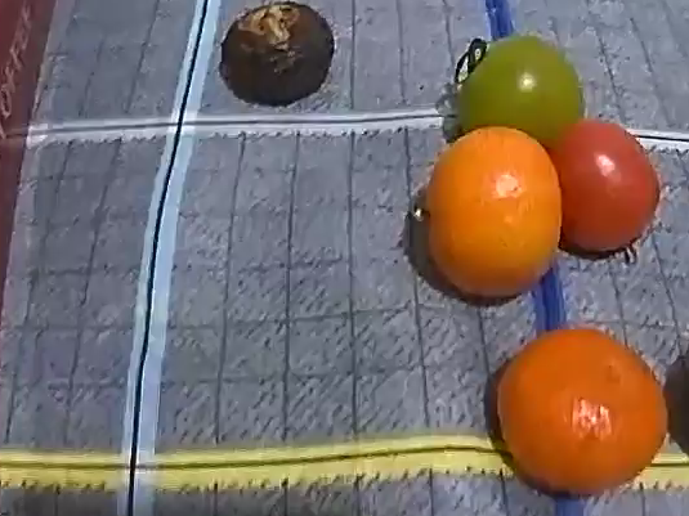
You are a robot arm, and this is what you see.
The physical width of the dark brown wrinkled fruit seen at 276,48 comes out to 0.03 meters.
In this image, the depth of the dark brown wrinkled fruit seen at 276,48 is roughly 0.23 meters.
